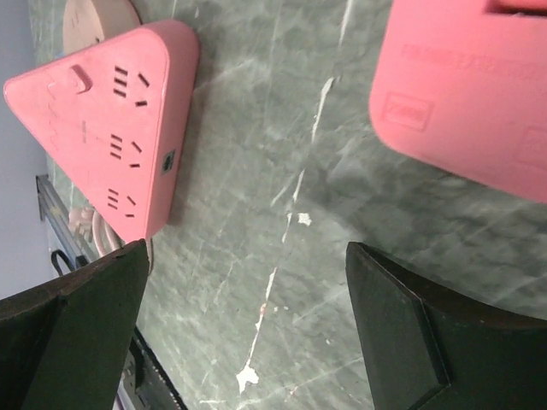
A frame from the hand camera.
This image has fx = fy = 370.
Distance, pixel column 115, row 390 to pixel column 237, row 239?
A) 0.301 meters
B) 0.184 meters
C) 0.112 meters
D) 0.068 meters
C) 0.112 meters
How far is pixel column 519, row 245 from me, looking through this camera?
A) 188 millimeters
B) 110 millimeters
B) 110 millimeters
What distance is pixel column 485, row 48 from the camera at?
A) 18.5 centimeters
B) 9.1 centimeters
B) 9.1 centimeters
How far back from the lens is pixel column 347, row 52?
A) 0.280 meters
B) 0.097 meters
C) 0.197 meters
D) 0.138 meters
D) 0.138 meters
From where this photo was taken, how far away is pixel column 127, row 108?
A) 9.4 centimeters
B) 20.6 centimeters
B) 20.6 centimeters
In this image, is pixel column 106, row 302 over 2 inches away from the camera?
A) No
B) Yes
B) Yes
